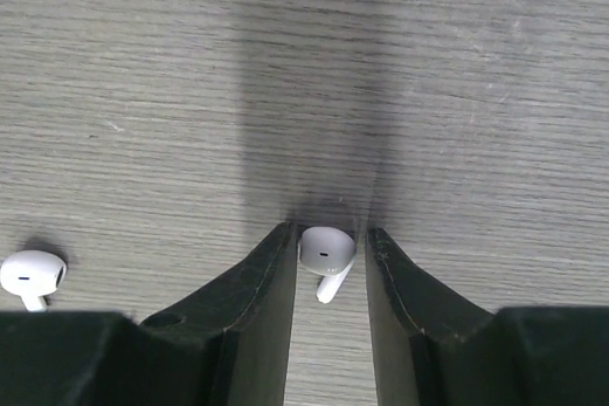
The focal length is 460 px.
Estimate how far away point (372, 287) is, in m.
0.117
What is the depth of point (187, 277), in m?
0.160
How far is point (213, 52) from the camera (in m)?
0.123
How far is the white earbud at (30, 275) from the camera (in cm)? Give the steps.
Physical size ≈ 1.5 cm
Endpoints: (19, 295), (43, 252)
Size in the image = √((43 - 19)² + (295 - 252)²) = 49 px
Distance = focal length · physical size / size in the image = 460 · 1.5 / 49 = 14.1 cm
